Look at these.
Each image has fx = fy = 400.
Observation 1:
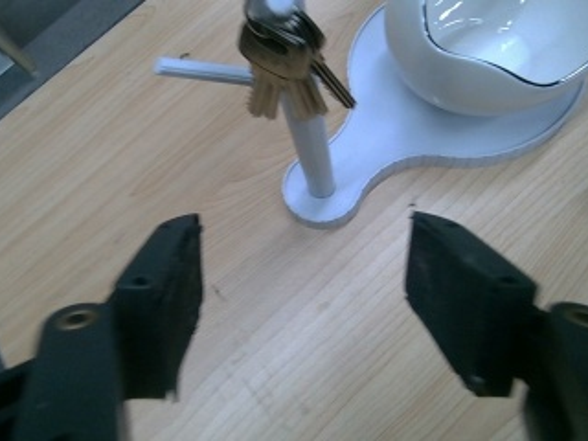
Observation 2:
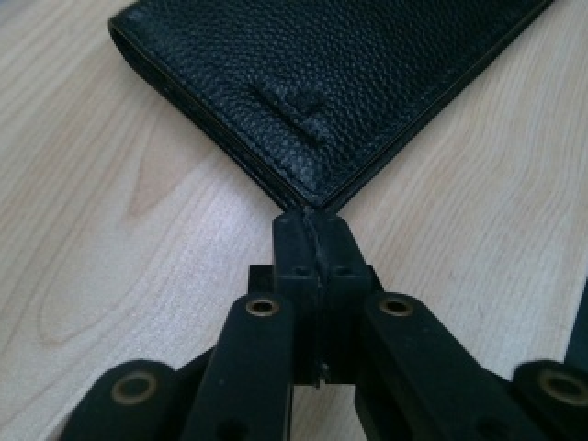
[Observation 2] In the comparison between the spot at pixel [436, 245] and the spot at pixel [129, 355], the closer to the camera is the spot at pixel [129, 355].
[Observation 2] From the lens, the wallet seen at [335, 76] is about 12.4 cm away.
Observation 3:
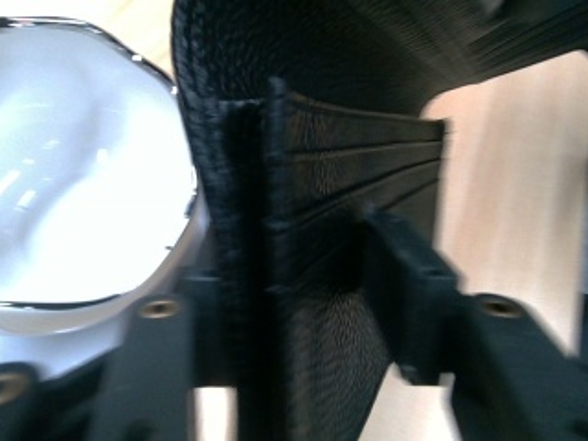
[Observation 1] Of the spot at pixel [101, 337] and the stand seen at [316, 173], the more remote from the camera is the stand seen at [316, 173].
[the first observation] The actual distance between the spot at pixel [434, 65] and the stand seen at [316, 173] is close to 9.2 cm.
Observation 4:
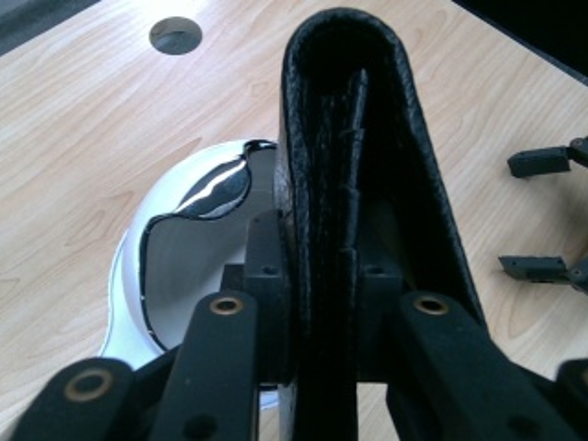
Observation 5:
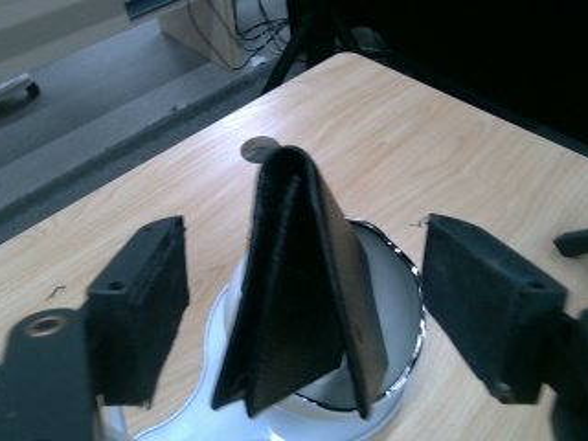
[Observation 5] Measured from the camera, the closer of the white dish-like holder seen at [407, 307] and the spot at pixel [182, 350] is the white dish-like holder seen at [407, 307].
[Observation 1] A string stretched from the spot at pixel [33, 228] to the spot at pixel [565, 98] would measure 43.3 cm.
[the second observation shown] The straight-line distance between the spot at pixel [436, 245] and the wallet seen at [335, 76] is 6.0 cm.
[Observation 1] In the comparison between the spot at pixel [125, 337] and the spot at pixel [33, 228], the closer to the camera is the spot at pixel [125, 337].
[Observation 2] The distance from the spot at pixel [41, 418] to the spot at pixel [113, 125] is 8.7 cm.
